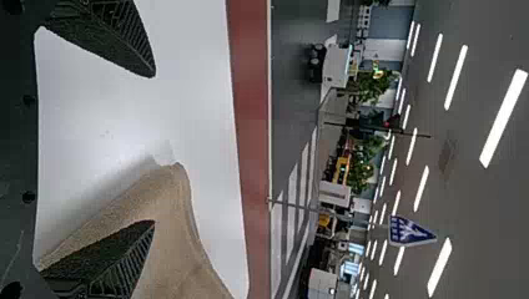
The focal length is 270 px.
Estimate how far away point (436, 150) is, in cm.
582.7
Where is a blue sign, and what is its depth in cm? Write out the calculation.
Location: (408, 229)
Edges: (389, 231), (429, 231)
Span in pixels = 429 - 389 = 40 px
True span ≈ 43.7 cm
Distance from the camera = focal length * true span / span in pixels = 270 * 43.7 / 40 = 295.0 cm
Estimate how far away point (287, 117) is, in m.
4.163
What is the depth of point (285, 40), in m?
3.503
